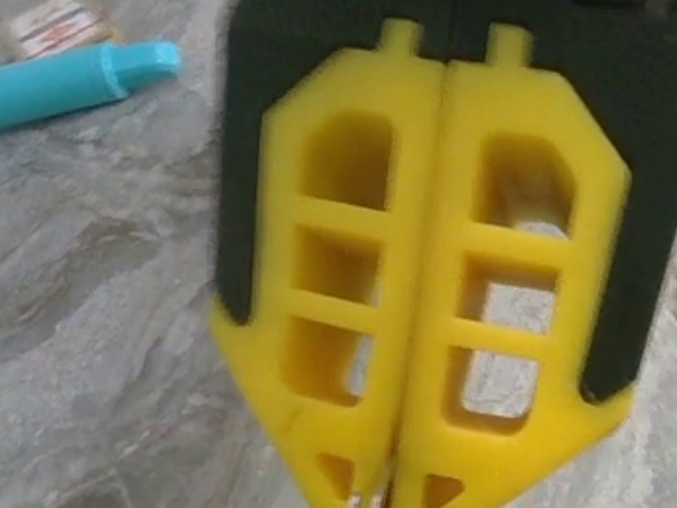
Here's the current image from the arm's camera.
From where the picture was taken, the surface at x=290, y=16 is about 87 mm away.
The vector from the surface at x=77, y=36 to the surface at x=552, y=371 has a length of 477 mm.
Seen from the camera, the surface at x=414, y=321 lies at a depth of 88 mm.
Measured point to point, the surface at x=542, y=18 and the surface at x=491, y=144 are 13 mm apart.
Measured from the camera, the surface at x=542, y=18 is 78 mm away.
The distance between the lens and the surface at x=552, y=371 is 84 mm.
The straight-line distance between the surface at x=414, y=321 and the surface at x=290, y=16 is 36 mm.
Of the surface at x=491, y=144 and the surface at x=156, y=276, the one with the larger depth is the surface at x=156, y=276.
